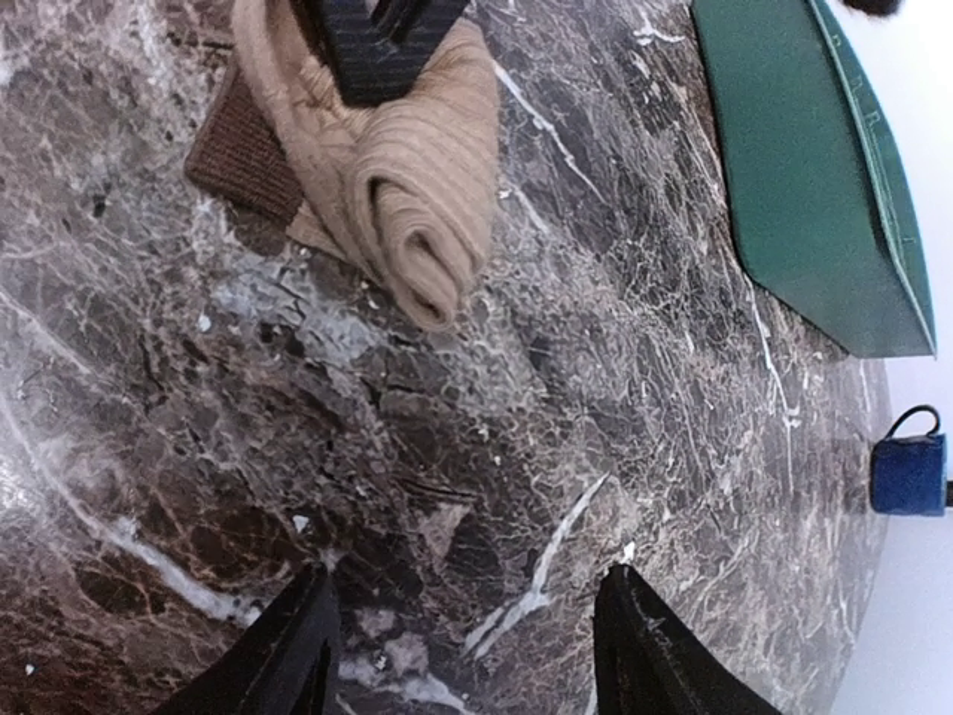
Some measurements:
**Sideways and up-down adjustment to point the claw at the tan sock located at (404, 179)?
[1] left: 0 inches / up: 3 inches
[2] left: 0 inches / down: 3 inches**
1

**Teleop check — nudging the hand 0.72 inches forward, would it still be short of the tan sock located at (404, 179)?
[1] No
[2] Yes**
2

